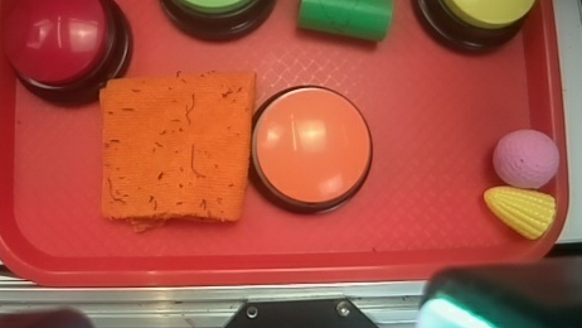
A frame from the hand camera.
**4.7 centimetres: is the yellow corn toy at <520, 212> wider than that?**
no

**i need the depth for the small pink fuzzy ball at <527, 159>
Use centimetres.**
roughly 26.5 centimetres

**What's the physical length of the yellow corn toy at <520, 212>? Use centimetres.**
roughly 4.5 centimetres

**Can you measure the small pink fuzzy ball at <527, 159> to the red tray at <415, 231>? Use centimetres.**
roughly 8.7 centimetres

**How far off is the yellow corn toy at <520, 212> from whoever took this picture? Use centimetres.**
roughly 27.3 centimetres

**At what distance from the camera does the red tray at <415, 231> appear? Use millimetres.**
roughly 293 millimetres

